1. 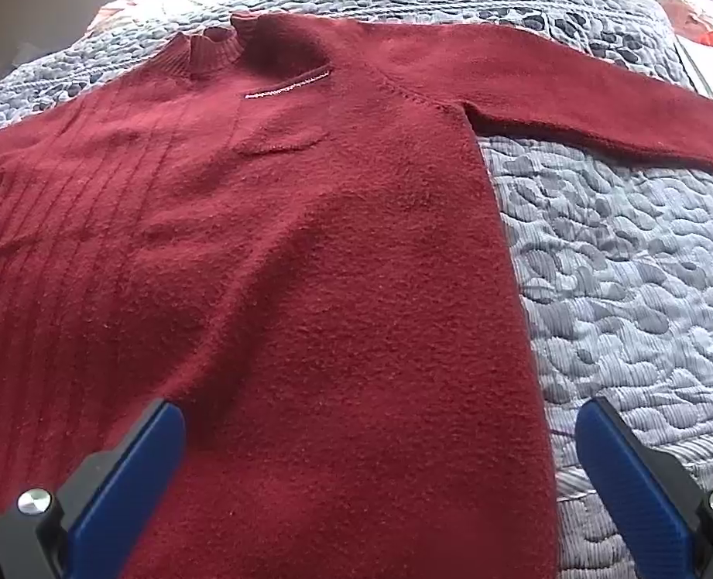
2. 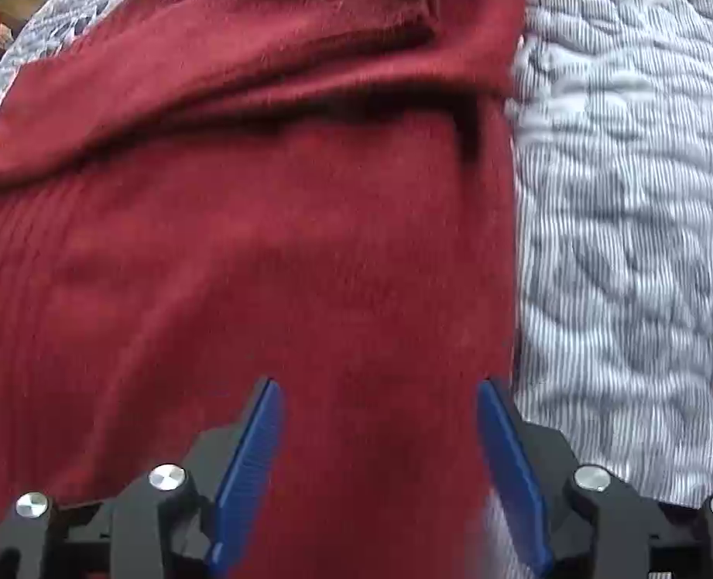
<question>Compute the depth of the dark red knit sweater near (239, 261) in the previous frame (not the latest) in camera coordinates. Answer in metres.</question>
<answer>0.291 m.</answer>
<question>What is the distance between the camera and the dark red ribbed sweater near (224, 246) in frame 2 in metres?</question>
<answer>Looks like 0.196 m.</answer>
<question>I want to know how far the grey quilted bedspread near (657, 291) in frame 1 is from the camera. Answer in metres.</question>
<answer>I'd estimate 0.264 m.</answer>
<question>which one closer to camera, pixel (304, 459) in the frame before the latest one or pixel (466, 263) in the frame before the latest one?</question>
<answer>I'd say pixel (304, 459) in the frame before the latest one.</answer>
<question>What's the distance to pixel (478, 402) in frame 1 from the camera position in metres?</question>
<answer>Its depth is about 0.221 m.</answer>
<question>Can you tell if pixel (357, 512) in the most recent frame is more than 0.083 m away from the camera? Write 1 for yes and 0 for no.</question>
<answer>1</answer>
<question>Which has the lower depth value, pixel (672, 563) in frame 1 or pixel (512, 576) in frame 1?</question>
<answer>Pretty sure it's pixel (672, 563) in frame 1.</answer>
